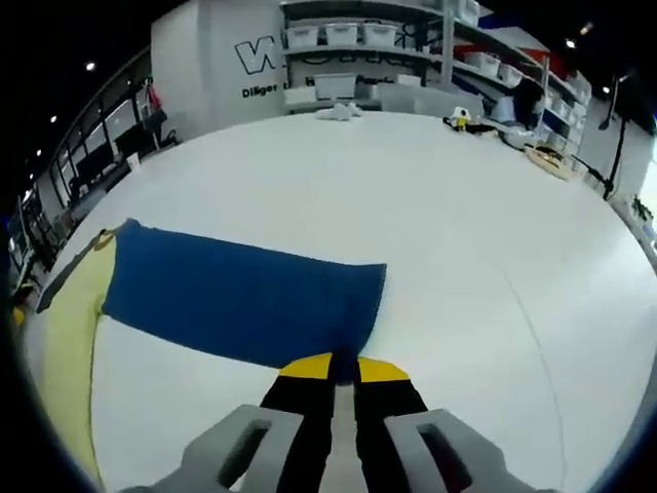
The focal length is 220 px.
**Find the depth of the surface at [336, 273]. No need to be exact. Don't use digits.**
sixteen centimetres

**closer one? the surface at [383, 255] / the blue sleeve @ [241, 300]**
the blue sleeve @ [241, 300]

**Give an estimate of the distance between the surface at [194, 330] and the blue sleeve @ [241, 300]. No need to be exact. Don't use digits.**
five centimetres

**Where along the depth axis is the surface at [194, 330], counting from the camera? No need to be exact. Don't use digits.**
thirteen centimetres

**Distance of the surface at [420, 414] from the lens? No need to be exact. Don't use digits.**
five centimetres

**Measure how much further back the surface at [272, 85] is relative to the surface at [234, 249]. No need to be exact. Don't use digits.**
one hundred sixty centimetres

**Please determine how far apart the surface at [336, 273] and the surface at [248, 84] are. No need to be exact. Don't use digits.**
two hundred seventy-two centimetres

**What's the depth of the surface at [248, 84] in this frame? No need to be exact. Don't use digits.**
one hundred seventy-three centimetres

